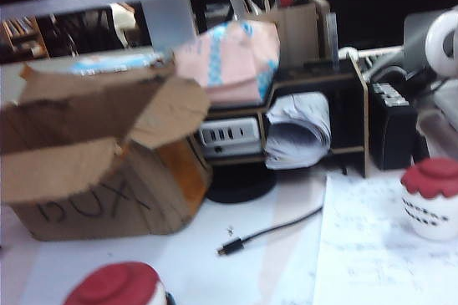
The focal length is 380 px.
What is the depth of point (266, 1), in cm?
66.6
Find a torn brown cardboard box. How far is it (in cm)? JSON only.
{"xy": [103, 162], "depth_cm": 32.0}
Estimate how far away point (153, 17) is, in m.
0.571
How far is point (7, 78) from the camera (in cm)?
73.0
